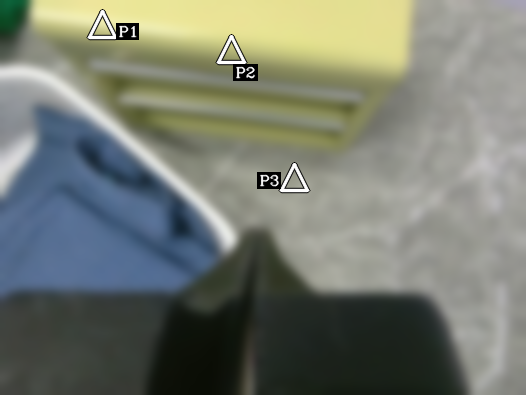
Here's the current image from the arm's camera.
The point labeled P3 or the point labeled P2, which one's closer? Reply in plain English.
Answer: The point labeled P2 is closest.
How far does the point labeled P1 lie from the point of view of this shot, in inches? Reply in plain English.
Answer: 8.8 inches, roughly.
